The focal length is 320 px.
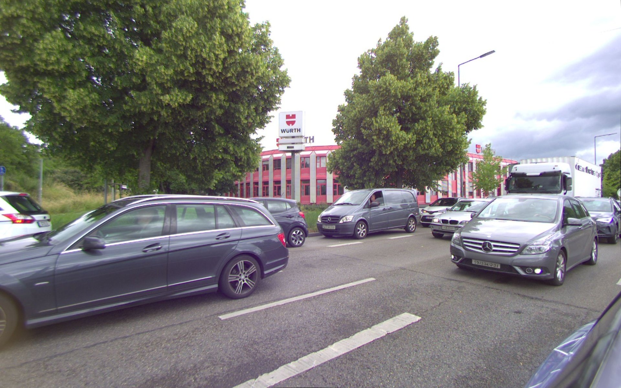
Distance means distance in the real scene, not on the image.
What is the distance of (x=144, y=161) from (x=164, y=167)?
1118 millimetres

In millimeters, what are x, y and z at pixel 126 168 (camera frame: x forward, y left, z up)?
(11726, 6577, 775)

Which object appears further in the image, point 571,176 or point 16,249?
point 571,176

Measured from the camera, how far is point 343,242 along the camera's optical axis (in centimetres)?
1008

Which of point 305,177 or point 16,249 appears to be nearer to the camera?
point 16,249

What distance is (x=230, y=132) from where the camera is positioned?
12.9 m

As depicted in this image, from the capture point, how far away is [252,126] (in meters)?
11.8

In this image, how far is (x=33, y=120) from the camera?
408 inches

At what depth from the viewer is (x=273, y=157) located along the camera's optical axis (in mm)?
43208

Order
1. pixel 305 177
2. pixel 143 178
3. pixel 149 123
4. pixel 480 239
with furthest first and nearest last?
pixel 305 177 → pixel 143 178 → pixel 149 123 → pixel 480 239

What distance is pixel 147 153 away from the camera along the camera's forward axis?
12086 millimetres

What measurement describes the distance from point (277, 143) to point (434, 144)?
549 inches

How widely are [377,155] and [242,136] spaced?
7847mm

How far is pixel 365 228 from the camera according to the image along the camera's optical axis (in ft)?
37.9

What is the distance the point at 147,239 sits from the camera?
3.92m

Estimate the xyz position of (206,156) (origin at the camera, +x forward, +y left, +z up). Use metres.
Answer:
(11.65, 3.62, 1.17)

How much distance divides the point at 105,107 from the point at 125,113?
2.10 feet

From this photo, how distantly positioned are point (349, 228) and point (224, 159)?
17.5 ft

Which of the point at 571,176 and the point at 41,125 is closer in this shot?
the point at 41,125

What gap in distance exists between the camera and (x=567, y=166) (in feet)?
52.4

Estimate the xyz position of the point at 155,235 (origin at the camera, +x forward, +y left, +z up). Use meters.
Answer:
(4.17, 1.96, -0.56)

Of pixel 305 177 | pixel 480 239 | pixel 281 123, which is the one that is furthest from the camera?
pixel 305 177

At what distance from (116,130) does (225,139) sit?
11.4ft
